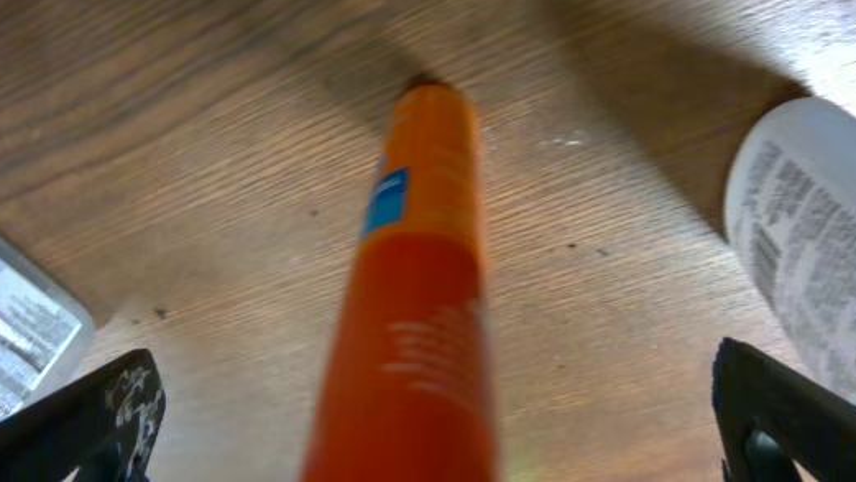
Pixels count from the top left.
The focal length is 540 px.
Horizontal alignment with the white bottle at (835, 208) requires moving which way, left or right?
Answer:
Hmm, right.
